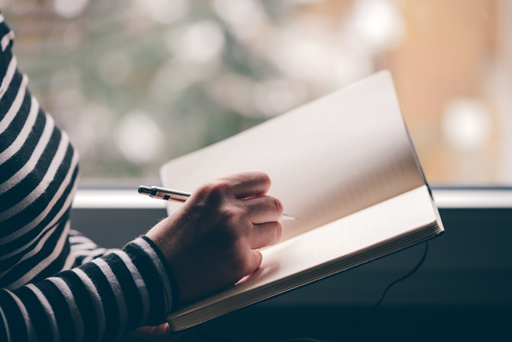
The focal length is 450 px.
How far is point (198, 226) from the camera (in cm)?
31.3
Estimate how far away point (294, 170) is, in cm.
40.2
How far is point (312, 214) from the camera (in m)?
0.382
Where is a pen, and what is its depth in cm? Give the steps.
Location: (175, 196)
Endpoints: (137, 189), (294, 218)
Apparent size = sqrt((294 - 137)**2 + (218 - 189)**2) = 160 px
True size ~ 12.5 cm
Distance from the camera = focal length * true size / apparent size = 450 * 12.5 / 160 = 35.2 cm
